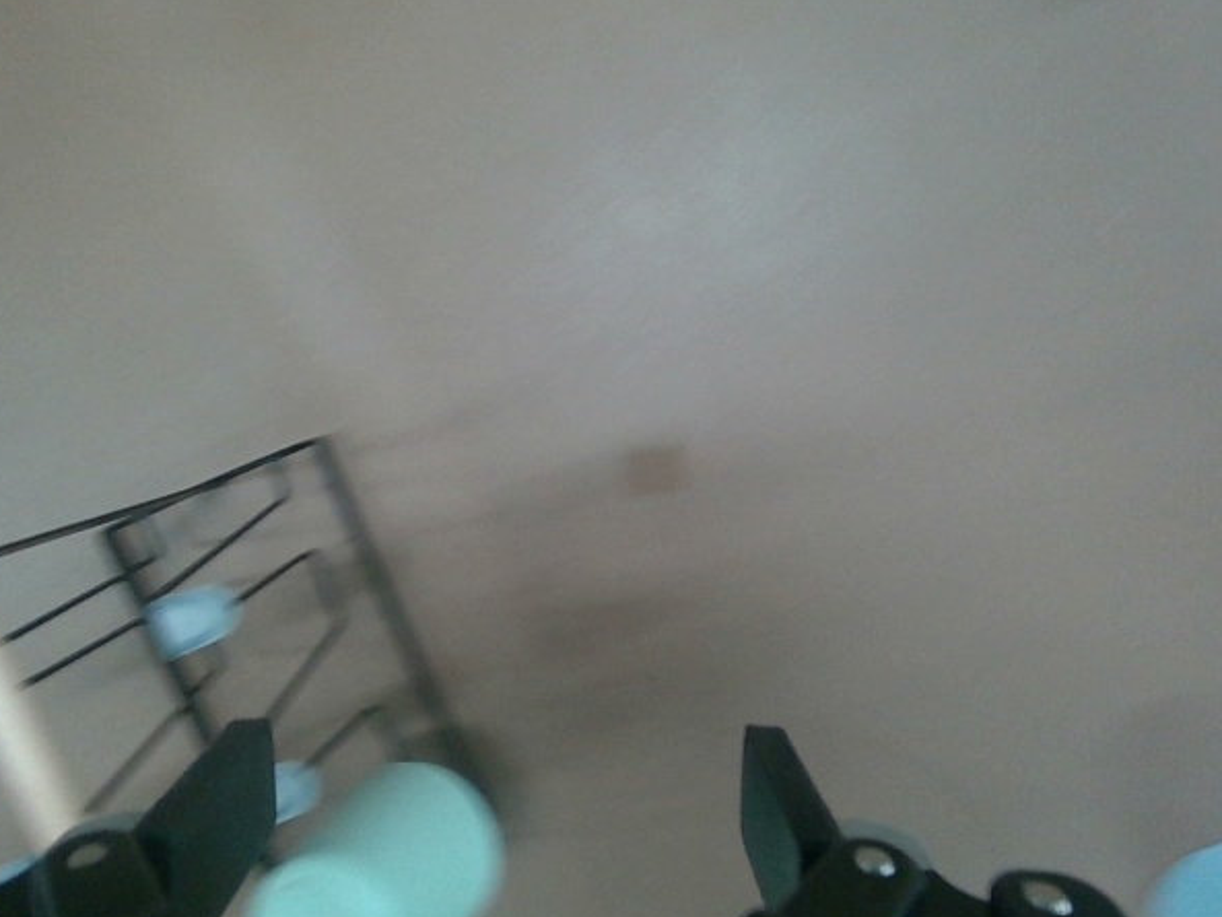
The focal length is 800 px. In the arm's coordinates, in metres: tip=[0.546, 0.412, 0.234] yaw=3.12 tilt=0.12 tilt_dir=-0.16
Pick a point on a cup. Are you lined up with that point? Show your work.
Cup: pixel (380, 862)
Spot straight below the gripper: (598, 524)
Offset right in the image ~ -0.075 m
Offset up in the image ~ -0.109 m
Image right, in the arm's axes = (cos(yaw), sin(yaw)) = (cos(3.12), sin(3.12)) = (-1.000, 0.022)
Image up, in the arm's axes = (-sin(yaw), cos(yaw)) = (-0.022, -1.000)
Move = offset right * image right + offset up * image up = -0.075 * (-1.000, 0.022) + (-0.109) * (-0.022, -1.000) = (0.077, 0.107) m
New position = tip + move = (0.546, 0.412) + (0.077, 0.107) = (0.623, 0.519) m
Distance to move = sqrt(0.077**2 + 0.107**2) = 0.132 m
Lined up (within 0.02 m)? 0.132 >= 0.02, so no
